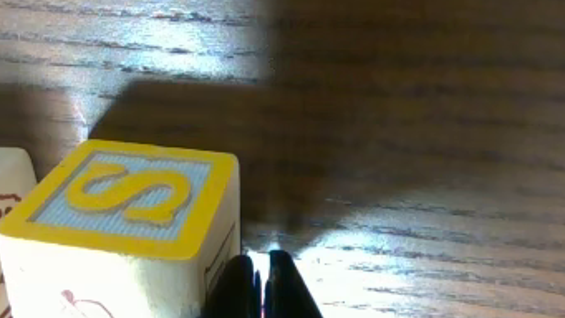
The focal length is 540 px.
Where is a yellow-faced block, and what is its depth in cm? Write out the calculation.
Location: (118, 239)
Edges: (4, 270), (219, 270)
Apparent span = 219 - 4 = 215 px
Real span ≈ 3.2 cm
Depth = focal length × real span / apparent span = 540 × 3.2 / 215 = 8.0 cm
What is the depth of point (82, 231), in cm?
7.7
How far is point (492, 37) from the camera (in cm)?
8.0
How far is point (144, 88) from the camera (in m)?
0.094
